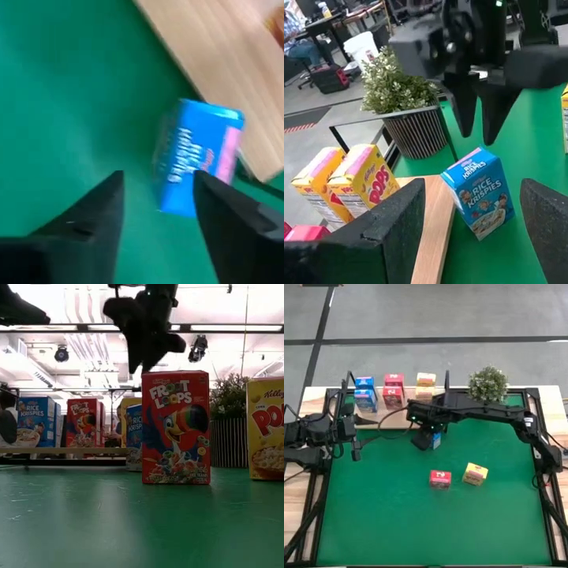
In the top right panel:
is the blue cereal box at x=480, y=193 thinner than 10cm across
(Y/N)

Y

